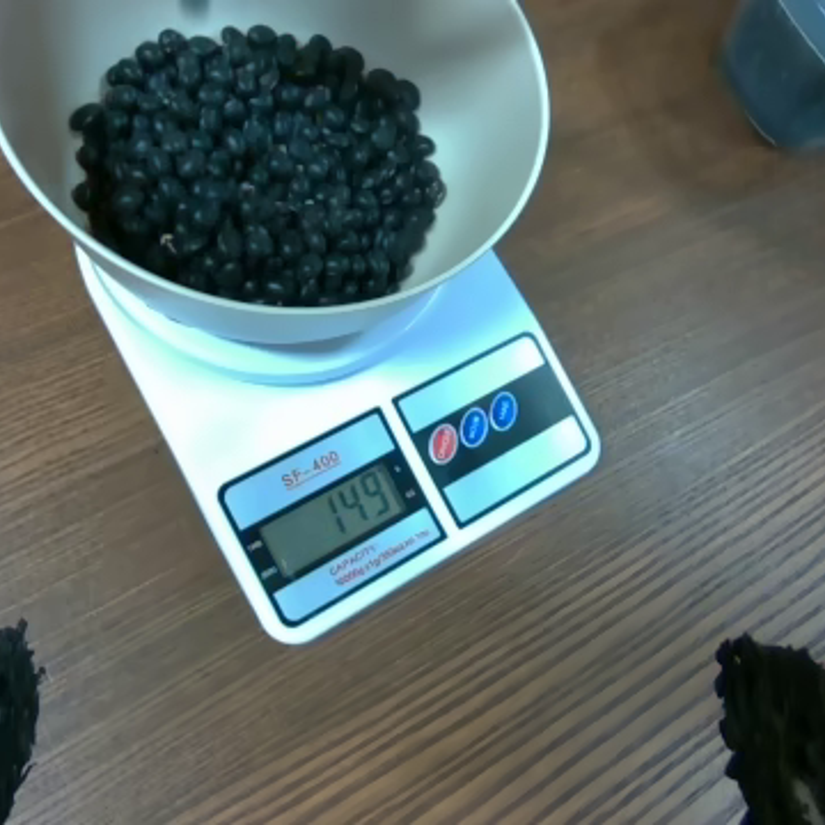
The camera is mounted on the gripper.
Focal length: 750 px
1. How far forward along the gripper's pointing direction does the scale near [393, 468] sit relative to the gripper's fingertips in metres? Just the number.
0.168
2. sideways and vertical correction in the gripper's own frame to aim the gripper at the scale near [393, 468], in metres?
0.003 to the left, then 0.067 down
